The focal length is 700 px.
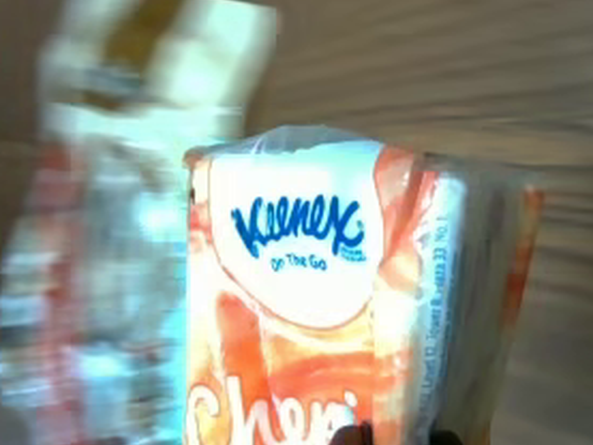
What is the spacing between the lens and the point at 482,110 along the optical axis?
20.3 centimetres

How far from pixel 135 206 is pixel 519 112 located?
0.185m

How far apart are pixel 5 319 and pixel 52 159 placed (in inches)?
3.87

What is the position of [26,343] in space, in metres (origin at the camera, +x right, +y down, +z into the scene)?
(-0.135, 0.062, 0.381)

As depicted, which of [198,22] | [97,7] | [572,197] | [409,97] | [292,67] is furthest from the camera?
[97,7]

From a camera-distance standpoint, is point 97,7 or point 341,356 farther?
point 97,7

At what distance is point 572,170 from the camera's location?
0.592 ft

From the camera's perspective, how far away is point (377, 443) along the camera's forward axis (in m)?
0.088

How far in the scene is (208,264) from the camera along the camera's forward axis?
11.2cm

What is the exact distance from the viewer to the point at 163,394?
0.310 meters

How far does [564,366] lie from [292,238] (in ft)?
0.384

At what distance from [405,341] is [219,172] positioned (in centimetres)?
4.0

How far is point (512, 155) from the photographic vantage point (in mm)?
195

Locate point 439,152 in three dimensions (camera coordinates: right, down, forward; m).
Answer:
(0.046, -0.022, 0.216)

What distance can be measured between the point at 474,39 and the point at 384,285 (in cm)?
13.9

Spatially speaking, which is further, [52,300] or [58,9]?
[58,9]

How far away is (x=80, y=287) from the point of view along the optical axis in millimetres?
336

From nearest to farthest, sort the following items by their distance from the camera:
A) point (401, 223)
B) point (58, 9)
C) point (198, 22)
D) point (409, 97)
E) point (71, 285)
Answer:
1. point (401, 223)
2. point (409, 97)
3. point (198, 22)
4. point (71, 285)
5. point (58, 9)

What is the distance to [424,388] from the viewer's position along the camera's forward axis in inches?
3.40

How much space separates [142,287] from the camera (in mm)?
319

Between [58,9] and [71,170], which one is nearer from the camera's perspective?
[71,170]

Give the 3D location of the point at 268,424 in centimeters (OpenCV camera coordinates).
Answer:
(-0.4, 3.0, 10.5)
